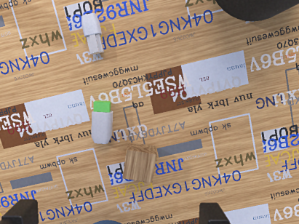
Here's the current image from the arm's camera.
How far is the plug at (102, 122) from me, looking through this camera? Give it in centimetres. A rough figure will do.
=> 20 centimetres
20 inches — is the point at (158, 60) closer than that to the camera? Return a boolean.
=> True
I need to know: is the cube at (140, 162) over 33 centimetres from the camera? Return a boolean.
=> False
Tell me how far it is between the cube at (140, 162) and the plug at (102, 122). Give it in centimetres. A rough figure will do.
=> 5 centimetres
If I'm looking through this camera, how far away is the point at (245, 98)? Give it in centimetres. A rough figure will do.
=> 22 centimetres
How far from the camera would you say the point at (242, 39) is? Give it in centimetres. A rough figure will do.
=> 21 centimetres
